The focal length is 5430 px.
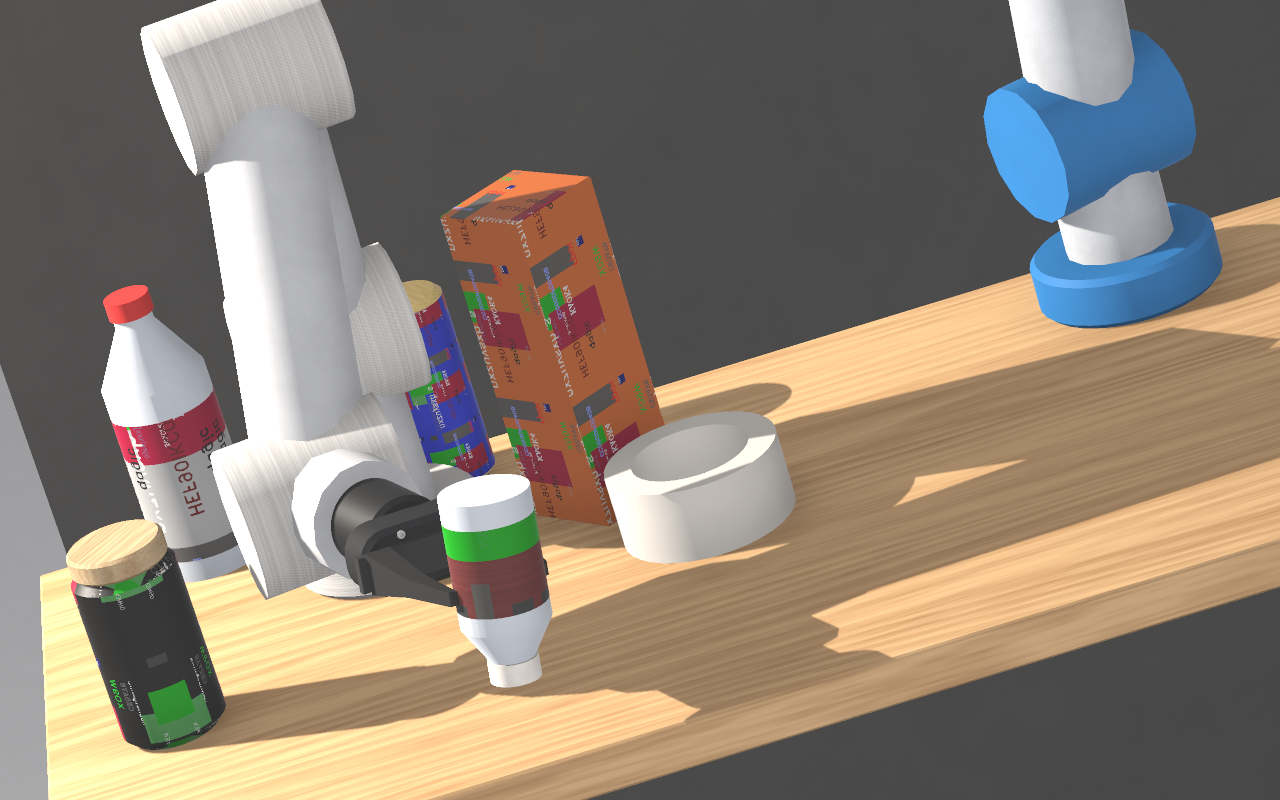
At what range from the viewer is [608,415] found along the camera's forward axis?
342.6cm

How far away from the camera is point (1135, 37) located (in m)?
3.50

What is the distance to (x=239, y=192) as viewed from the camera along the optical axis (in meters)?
3.28

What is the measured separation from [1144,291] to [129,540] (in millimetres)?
683

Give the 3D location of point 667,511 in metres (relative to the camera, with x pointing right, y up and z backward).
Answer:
(0.017, -0.069, -3.342)

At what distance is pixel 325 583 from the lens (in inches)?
135.61

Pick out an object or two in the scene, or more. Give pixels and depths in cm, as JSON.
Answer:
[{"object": "jar", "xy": [145, 635], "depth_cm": 327.9}]

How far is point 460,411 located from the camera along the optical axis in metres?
3.54

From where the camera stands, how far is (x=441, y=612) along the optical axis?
338.7 cm

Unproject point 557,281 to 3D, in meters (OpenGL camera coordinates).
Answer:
(-0.051, 0.074, -3.384)

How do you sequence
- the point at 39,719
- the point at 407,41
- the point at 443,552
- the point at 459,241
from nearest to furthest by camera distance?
the point at 443,552, the point at 459,241, the point at 407,41, the point at 39,719

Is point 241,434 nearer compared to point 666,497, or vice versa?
point 666,497

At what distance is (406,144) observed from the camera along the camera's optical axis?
12.656 feet

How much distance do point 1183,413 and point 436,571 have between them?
1.643 ft

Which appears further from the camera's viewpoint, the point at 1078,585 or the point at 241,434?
the point at 241,434

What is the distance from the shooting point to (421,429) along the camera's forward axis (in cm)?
353.6

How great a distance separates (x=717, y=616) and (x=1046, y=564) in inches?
8.08

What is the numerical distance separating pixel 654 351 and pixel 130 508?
396mm
